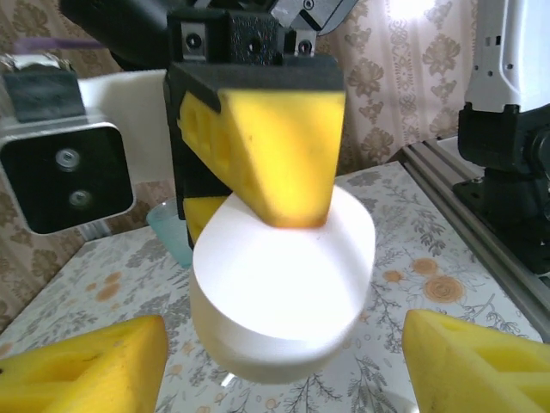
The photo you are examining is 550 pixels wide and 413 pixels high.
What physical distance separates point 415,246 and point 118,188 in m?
0.376

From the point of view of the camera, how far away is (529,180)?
1.186ft

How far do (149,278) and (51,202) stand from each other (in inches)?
17.74

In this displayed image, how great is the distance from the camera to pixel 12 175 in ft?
0.386

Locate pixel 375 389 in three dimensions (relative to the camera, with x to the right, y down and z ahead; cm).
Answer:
(8.3, 15.5, 28.3)

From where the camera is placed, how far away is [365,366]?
0.999ft

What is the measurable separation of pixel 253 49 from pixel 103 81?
0.212 feet

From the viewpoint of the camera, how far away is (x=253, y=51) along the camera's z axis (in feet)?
0.422

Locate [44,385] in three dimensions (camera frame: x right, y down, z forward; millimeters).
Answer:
(-42, 32, 59)

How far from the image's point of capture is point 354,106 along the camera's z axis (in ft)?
2.164

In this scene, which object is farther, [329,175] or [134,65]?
[134,65]

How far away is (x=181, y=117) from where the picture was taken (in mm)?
113

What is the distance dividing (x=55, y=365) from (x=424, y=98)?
715 mm

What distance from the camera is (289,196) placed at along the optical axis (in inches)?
2.98

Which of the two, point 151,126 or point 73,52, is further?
point 73,52

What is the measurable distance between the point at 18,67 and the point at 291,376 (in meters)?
0.143

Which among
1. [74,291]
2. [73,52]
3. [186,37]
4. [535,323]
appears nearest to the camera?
[186,37]

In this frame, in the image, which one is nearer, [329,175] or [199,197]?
[329,175]

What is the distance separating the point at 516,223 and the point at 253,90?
1.371 feet

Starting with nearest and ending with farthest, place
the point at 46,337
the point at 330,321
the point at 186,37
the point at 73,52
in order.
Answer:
the point at 330,321, the point at 186,37, the point at 46,337, the point at 73,52

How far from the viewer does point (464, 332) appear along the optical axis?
0.236ft

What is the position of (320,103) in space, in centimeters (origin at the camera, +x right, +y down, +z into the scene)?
(1.0, -2.5, 8.2)

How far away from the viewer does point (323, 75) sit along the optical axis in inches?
3.70
